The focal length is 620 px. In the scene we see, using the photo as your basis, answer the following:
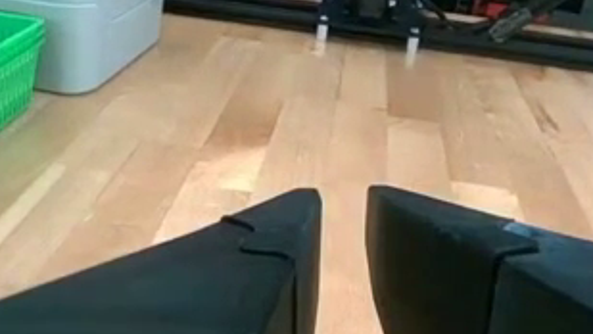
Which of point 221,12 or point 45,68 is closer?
point 45,68

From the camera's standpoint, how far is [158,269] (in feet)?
0.210

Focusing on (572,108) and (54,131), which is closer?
(54,131)

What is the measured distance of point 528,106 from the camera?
2.054 ft

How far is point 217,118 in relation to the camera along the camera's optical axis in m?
0.529

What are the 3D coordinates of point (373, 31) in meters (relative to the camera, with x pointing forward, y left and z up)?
(0.740, -0.092, 0.164)

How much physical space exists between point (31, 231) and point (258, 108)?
23.6 cm

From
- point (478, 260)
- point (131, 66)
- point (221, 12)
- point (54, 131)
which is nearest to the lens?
point (478, 260)

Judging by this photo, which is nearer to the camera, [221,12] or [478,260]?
[478,260]

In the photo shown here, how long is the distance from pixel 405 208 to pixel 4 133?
44.8cm

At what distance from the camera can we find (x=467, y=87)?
65.5cm

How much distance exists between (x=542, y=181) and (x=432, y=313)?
457mm

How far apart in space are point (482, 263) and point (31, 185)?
401mm

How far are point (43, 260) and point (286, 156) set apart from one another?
0.653 ft

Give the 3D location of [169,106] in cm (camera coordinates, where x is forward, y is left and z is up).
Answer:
(53.7, 11.0, 5.3)

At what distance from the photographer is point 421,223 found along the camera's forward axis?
0.266 feet

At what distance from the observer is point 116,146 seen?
0.468m

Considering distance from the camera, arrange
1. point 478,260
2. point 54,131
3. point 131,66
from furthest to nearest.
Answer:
point 131,66, point 54,131, point 478,260

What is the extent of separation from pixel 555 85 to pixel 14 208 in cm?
56.6

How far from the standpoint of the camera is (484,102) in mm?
624

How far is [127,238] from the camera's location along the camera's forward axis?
1.245 ft

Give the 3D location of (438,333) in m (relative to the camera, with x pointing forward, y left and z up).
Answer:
(0.077, -0.017, -0.020)

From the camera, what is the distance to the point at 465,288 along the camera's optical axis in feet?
0.230
